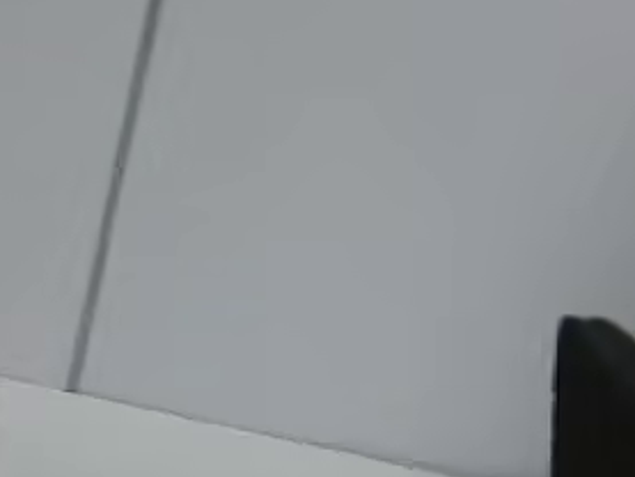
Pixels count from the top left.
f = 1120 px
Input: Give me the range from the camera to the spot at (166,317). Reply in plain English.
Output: Somewhere near 24.7 inches.
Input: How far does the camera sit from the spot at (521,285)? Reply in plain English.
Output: 24.2 inches, roughly.
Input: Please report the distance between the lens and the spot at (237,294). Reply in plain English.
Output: I'd say 24.3 inches.
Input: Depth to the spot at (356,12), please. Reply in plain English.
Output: About 21.1 inches.
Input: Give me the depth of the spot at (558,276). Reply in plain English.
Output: Depth: 24.1 inches.
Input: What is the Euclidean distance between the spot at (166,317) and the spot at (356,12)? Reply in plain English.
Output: Roughly 8.1 inches.
